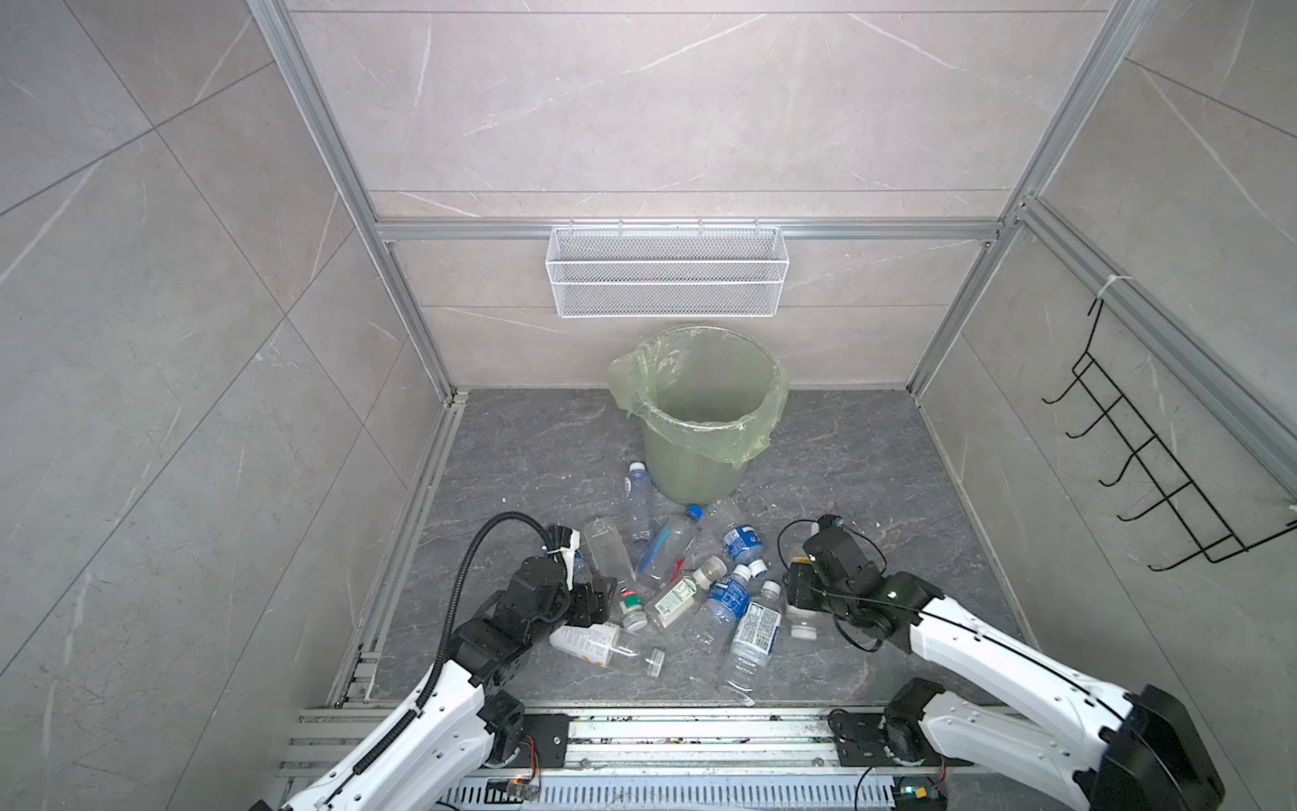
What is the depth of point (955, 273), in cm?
102.2
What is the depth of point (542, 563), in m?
0.644
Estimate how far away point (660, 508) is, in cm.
101.4
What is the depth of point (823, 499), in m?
1.033
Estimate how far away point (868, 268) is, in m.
1.010
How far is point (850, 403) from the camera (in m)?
1.206
